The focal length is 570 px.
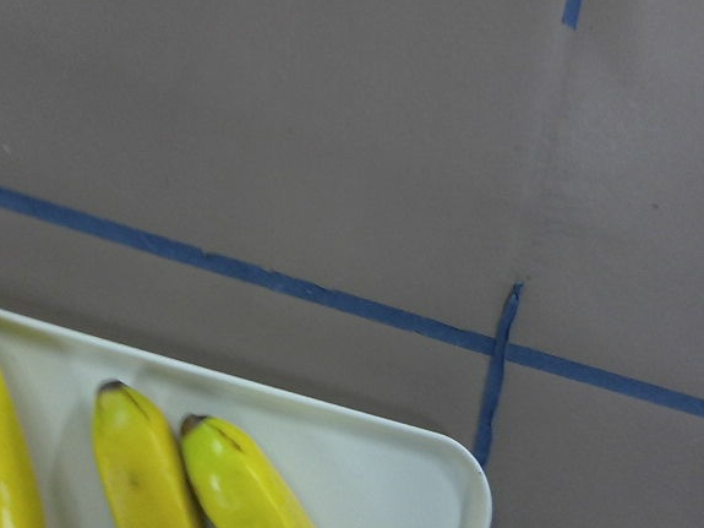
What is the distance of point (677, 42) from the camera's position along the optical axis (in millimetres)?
367

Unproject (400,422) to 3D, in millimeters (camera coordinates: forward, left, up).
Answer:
(299, -26, -83)

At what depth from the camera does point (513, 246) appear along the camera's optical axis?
0.33 m

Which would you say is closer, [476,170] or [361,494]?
[361,494]

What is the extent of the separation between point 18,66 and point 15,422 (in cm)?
18.1

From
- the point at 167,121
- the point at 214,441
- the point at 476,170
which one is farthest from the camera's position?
the point at 476,170

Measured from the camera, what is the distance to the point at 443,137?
0.33m

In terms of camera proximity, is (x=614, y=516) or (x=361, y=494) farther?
(x=614, y=516)

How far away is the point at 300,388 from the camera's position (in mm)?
294

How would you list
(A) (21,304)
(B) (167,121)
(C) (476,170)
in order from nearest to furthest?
(A) (21,304), (B) (167,121), (C) (476,170)

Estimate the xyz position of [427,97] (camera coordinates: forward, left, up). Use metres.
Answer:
(0.332, -0.044, 0.097)

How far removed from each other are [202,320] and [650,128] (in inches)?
11.52

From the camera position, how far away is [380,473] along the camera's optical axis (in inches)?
11.42

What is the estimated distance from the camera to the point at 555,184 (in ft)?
1.10

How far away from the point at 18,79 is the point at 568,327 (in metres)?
0.33

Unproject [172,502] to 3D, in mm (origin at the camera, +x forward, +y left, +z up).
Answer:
(248, 78, -104)

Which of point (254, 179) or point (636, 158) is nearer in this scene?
point (254, 179)

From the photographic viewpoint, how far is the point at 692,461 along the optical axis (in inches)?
12.66

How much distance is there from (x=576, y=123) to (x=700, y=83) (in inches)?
3.80

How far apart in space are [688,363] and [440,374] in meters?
0.15

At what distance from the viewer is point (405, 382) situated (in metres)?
0.30

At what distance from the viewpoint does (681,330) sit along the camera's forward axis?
0.33 meters

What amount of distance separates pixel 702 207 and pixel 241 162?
11.01 inches
